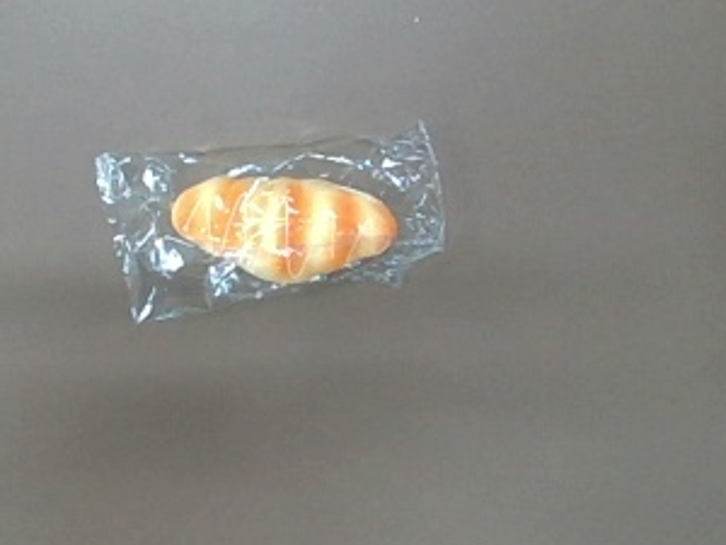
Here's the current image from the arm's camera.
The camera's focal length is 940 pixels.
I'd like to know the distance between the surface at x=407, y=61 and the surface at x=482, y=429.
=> About 9.3 inches, straight-line.
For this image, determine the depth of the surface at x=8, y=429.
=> Its depth is about 22.5 inches.
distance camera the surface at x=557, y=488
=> Around 24.8 inches.
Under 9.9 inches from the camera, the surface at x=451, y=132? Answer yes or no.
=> no
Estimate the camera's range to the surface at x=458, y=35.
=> It's roughly 22.2 inches from the lens.
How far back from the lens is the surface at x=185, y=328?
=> Somewhere near 22.6 inches.
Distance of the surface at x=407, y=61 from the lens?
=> About 22.1 inches.
